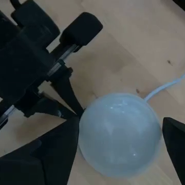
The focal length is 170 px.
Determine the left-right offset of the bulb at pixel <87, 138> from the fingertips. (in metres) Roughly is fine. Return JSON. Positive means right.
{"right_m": -0.02}
